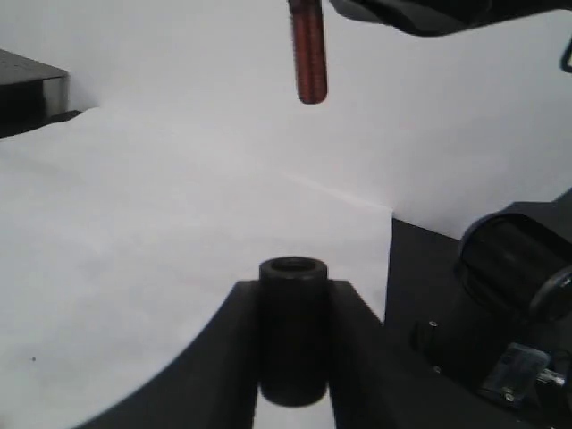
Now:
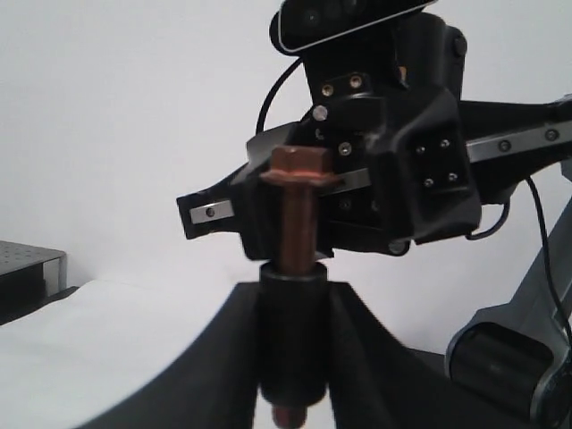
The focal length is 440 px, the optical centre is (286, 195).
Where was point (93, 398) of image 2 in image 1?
[96, 223]
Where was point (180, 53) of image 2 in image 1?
out of view
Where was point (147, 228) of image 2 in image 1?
[156, 60]
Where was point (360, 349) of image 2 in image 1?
on the gripper
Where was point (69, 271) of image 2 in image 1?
[71, 93]
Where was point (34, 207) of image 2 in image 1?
[32, 16]
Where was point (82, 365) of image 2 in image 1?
[85, 190]
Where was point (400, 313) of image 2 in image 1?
[408, 189]
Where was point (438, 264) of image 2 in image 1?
[460, 147]
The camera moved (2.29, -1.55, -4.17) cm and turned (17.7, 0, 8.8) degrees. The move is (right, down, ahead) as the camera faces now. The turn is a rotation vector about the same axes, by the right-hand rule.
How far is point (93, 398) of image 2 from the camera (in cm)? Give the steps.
In image 1: (96, 223)
Lens distortion: small
Corrected for the turn = (96, 223) rotated by (-17.7, 0, -8.8) degrees = (98, 399)
Parallax in x = 98 − 93 = 5 px, too small to triangulate
Depth ≈ 52.7 cm
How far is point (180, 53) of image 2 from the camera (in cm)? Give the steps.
In image 1: out of view, so can't triangulate
Depth ≈ 75.9 cm
